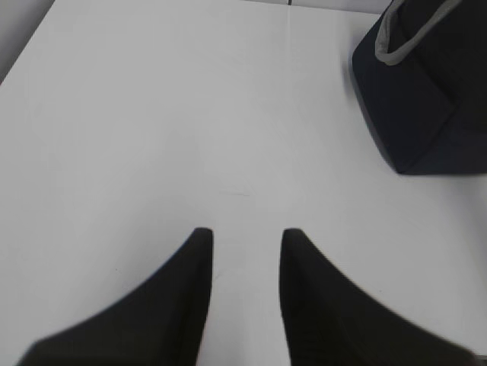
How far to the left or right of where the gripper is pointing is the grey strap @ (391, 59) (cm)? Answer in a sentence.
The off-center distance of the grey strap @ (391, 59) from the gripper centerline is 18.1 centimetres right.
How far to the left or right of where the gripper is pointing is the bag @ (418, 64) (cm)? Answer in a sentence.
The off-center distance of the bag @ (418, 64) from the gripper centerline is 19.7 centimetres right.
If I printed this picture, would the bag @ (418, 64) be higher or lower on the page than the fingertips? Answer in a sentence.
In the picture, the bag @ (418, 64) appears higher than the fingertips.
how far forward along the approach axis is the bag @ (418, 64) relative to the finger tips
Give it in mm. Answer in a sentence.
In the pointing direction, the distance still to close between the jaws and the bag @ (418, 64) is 350 millimetres.
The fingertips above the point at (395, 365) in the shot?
Yes.
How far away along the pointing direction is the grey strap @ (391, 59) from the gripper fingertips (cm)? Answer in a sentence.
The grey strap @ (391, 59) lies ahead of the gripper tips, along the gripper axis, by 39.2 centimetres.
